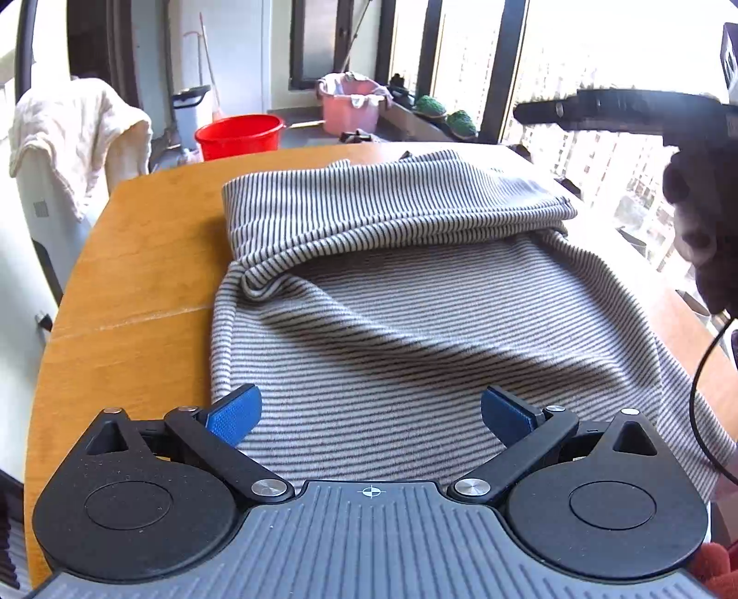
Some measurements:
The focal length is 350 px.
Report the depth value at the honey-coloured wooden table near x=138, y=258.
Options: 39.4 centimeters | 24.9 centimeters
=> 24.9 centimeters
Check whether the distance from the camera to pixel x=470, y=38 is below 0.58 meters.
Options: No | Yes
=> No
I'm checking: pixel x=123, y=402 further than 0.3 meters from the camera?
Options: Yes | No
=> No
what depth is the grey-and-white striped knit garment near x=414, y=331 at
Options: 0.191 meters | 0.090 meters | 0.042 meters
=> 0.191 meters
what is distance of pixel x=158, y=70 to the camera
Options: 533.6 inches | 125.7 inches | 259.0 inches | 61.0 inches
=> 61.0 inches
